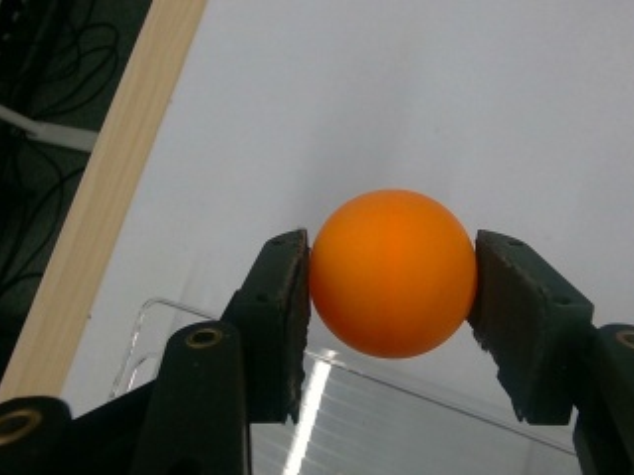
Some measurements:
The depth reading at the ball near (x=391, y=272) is 8.0 cm.
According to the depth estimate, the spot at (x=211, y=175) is 37.5 cm from the camera.
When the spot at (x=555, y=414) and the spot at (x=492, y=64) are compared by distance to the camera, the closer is the spot at (x=555, y=414).
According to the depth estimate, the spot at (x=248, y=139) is 36.8 cm from the camera.
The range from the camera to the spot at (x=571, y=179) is 26.0 cm.
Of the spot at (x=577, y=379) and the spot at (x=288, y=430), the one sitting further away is the spot at (x=288, y=430).
